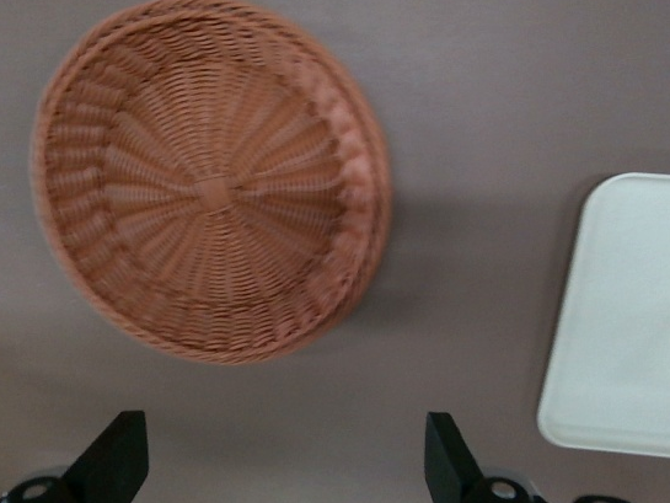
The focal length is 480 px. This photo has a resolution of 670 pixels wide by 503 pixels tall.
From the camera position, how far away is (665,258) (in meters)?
0.419

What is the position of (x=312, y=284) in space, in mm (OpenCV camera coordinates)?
(-20, 30, 425)

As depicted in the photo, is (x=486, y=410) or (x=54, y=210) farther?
(x=486, y=410)

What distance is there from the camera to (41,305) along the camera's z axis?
0.480 m

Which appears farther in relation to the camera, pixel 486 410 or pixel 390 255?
pixel 486 410

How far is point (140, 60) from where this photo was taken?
0.377 m

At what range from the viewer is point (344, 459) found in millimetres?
502

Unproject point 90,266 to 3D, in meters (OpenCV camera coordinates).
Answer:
(-0.217, 0.013, 0.416)

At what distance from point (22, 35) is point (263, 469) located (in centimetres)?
47.9

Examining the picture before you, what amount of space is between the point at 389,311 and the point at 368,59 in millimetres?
223

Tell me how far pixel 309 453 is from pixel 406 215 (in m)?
0.274

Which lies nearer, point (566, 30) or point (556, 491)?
point (566, 30)

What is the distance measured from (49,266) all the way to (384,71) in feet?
1.216

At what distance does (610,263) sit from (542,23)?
21.0 centimetres

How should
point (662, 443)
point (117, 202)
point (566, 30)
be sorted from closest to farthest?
point (566, 30) < point (117, 202) < point (662, 443)

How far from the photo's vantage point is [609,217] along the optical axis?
1.355ft

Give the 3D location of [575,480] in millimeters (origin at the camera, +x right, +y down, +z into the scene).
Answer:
(248, 236, 486)

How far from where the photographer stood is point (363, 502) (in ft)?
1.688

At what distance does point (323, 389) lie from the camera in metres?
0.481

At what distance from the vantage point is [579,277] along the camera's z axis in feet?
1.407

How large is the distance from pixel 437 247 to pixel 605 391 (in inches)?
8.59

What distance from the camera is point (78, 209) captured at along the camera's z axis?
1.349ft

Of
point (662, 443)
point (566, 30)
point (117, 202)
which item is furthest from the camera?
point (662, 443)
